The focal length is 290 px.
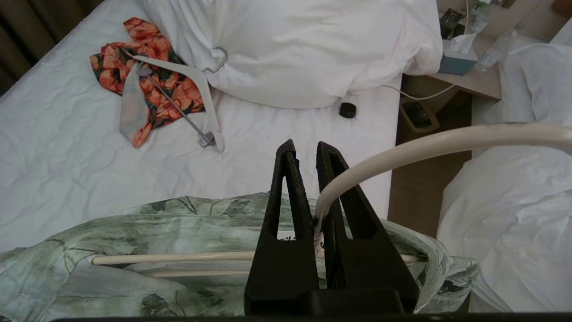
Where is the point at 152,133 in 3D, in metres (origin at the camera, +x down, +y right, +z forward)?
(-0.081, -0.397, 0.853)

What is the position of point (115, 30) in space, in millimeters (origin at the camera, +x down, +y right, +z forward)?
(-462, -604, 1016)

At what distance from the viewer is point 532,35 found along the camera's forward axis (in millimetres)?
1405

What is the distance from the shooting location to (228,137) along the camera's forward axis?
878mm

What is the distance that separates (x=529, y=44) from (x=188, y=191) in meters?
1.431

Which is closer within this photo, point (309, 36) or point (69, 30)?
point (309, 36)

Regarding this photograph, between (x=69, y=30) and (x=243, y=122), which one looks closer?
(x=243, y=122)

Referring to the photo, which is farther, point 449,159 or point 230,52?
point 449,159

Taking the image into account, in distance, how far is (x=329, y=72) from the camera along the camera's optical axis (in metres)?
0.853

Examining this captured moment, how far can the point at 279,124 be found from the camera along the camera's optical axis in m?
0.924

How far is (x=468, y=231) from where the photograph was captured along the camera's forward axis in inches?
38.90

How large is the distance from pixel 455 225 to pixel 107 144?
1.167m

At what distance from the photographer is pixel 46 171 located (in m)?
0.755

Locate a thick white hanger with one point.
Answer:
[181, 69]

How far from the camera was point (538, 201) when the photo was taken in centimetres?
87.2

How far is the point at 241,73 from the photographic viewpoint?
2.835 feet

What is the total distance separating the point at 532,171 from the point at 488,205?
6.51 inches

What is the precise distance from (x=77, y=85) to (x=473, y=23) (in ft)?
5.402
